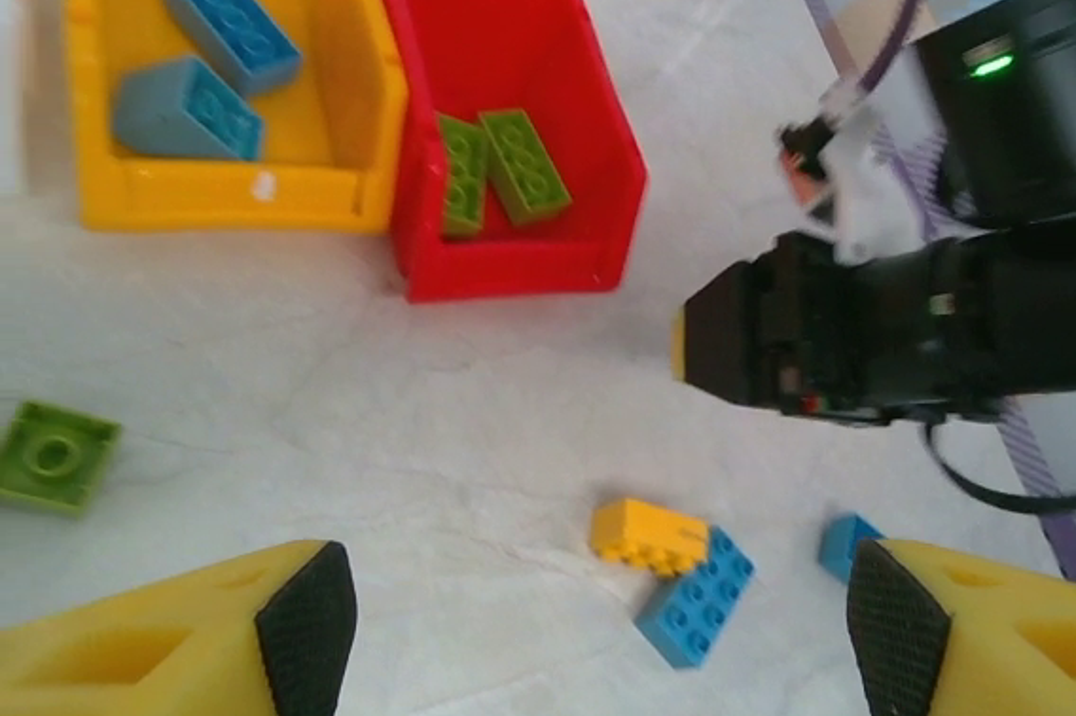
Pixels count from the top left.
<question>If the image is cropped to the columns between its left edge and the loose green lego located at (55, 457)'s center, is the blue lego located at (692, 595)'s center inside the crop?</question>
<answer>no</answer>
<question>Tracing a straight line with your finger from the yellow lego located at (648, 535) toward the loose green lego located at (55, 457), do you move left or right?</question>
<answer>left</answer>
